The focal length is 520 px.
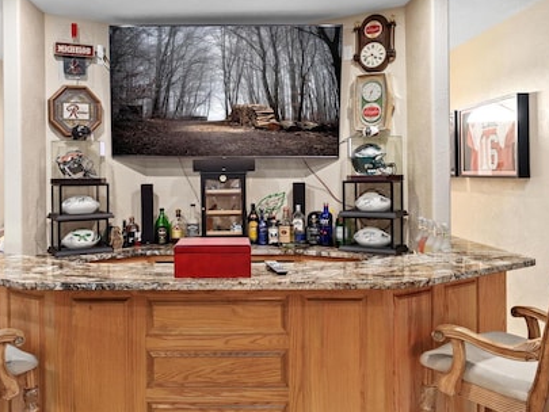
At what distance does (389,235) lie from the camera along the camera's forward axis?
3.92m

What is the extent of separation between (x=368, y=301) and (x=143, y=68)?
2.55 metres

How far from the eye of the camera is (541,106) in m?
3.94

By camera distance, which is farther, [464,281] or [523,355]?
[464,281]

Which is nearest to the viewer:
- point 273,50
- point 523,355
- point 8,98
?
point 523,355

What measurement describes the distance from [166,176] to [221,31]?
1233 millimetres

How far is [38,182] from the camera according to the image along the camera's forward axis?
3577mm

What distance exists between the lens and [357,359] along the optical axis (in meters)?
2.21

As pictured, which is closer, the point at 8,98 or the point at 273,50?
the point at 8,98

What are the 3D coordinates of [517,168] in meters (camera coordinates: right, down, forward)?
(1.80, -0.29, 4.12)

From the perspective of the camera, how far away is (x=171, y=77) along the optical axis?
12.7 ft

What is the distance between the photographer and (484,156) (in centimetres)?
459

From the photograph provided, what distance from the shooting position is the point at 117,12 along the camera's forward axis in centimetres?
364

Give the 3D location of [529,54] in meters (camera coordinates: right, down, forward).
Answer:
(1.86, -1.12, 4.00)

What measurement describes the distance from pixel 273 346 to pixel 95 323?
0.74 m

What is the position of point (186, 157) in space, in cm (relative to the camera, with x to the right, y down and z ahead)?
(-71, -39, 414)

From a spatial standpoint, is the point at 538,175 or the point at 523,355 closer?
the point at 523,355

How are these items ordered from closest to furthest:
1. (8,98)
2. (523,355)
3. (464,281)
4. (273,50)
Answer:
1. (523,355)
2. (464,281)
3. (8,98)
4. (273,50)

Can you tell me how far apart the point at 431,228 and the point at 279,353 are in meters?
1.57

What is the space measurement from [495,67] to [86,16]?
3304 millimetres

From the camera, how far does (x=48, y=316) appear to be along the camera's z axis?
2141 millimetres

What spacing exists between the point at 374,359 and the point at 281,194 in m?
2.19

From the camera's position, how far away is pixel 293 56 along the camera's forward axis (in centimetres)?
389
